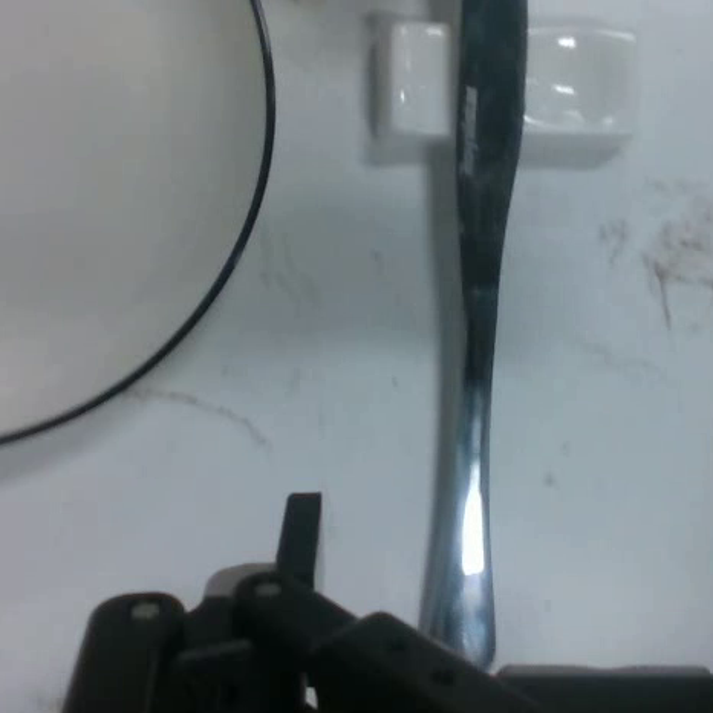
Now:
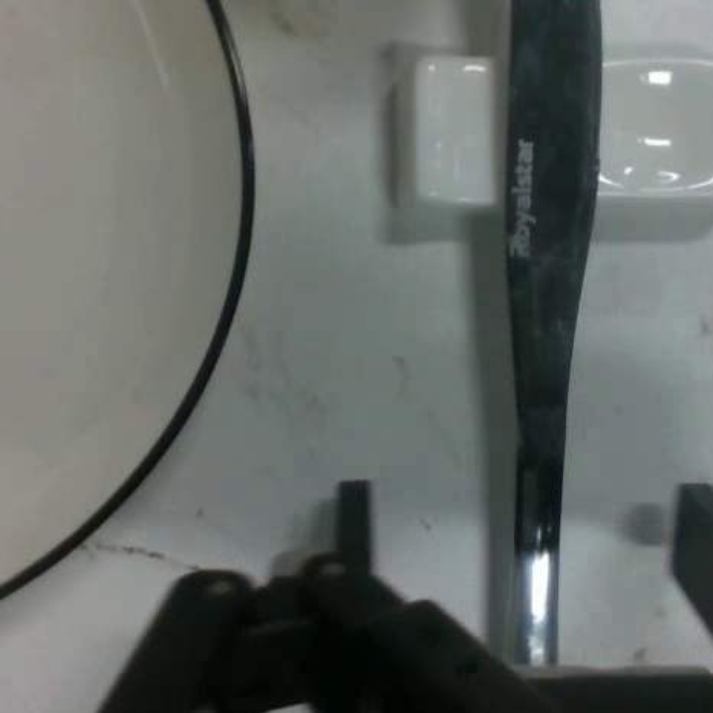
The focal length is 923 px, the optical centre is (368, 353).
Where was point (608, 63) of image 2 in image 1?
[531, 30]
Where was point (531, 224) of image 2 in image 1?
[475, 150]
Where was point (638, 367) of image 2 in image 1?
[554, 263]
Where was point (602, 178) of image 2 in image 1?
[526, 118]
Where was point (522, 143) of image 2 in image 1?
[469, 89]
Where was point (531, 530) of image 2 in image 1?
[473, 381]
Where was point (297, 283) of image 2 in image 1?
[299, 194]
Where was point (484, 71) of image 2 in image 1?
[441, 34]
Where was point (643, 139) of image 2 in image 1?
[555, 87]
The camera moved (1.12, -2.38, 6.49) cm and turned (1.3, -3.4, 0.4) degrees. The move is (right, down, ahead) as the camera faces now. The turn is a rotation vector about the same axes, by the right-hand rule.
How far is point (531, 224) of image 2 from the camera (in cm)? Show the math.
Same point in image 1: (475, 150)
Lens distortion: small
With the camera's turn undone = (475, 150) rotated by (-1.3, 3.4, -0.4) degrees = (529, 169)
Shift in y = 169 - 224 = -55 px
Pixels from centre = 169 - 353 = -184 px
Depth = (focal length * move down - pixels from centre * move ahead) / shift = (923 * (-2.38) - (-184) * 6.49) / (-55) = (-2196.74 - (-1194.16)) / (-55) = -1002.58 / (-55) = 18.2 cm
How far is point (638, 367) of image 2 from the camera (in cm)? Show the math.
Same point in image 1: (554, 263)
Lens distortion: small
With the camera's turn undone = (554, 263) rotated by (-1.3, 3.4, -0.4) degrees = (611, 282)
Shift in y = 282 - 367 = -85 px
Pixels from centre = 282 - 353 = -71 px
Depth = (focal length * move down - pixels from centre * move ahead) / shift = (923 * (-2.38) - (-71) * 6.49) / (-85) = (-2196.74 - (-460.79)) / (-85) = -1735.95 / (-85) = 20.4 cm
